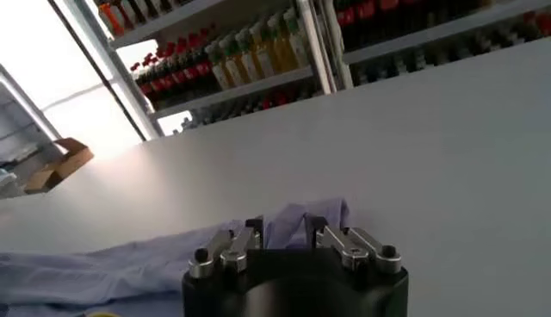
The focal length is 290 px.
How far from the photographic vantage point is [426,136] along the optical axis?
0.38 m

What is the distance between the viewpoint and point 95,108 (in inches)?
96.96

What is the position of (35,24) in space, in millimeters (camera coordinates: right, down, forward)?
(-1811, -1024, 2118)

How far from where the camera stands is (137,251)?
394 mm

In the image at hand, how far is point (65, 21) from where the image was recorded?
46.25 inches

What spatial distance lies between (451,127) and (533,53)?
21.2 cm

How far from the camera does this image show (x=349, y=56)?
3.326 ft

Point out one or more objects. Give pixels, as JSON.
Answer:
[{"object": "cloth", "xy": [297, 220]}]

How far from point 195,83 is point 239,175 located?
0.94 meters

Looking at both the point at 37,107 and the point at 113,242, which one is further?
the point at 37,107

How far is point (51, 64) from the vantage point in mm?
2307

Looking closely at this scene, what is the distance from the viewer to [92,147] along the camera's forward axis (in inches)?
109.93

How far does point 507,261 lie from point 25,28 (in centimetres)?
307.1

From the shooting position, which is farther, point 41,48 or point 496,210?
point 41,48

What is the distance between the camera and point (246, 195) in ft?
1.39

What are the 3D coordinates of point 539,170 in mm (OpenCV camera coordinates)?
(252, 9, 273)

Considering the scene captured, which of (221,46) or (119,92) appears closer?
(221,46)

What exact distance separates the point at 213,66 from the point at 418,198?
1094 millimetres
